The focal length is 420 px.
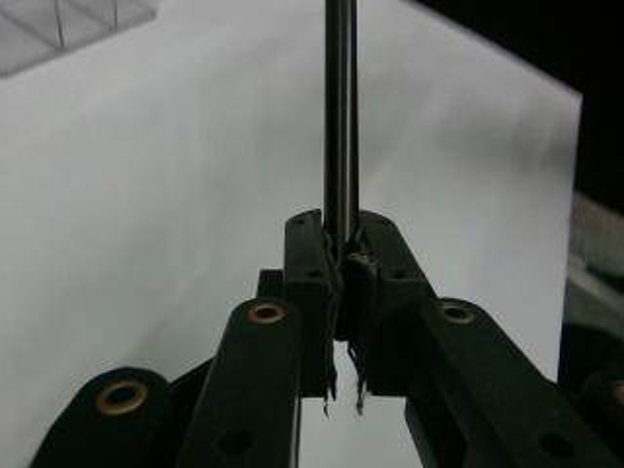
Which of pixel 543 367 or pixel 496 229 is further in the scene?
pixel 496 229

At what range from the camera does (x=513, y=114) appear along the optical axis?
14.56 inches

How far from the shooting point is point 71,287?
0.168 meters

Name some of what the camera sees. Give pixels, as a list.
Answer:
- handle (342,117)

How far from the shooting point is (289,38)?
1.100 feet

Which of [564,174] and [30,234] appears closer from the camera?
[30,234]

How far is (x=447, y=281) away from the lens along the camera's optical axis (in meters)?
0.233

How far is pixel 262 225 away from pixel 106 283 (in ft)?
0.259

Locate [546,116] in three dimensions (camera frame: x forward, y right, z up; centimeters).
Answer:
(38.5, 21.0, 10.6)

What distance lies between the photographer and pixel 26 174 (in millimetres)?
192

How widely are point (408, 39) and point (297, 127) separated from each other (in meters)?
0.192

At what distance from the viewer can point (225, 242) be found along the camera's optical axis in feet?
0.670

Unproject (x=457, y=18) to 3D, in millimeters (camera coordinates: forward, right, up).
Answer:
(489, 166, 247)

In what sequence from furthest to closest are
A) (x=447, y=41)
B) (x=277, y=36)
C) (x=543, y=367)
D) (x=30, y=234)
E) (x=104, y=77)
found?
(x=447, y=41) > (x=277, y=36) > (x=104, y=77) > (x=543, y=367) > (x=30, y=234)

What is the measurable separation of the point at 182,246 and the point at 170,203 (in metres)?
0.026

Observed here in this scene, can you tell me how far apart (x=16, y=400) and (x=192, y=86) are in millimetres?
197

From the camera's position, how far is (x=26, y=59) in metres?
0.230

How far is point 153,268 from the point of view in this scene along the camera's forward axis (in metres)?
0.185
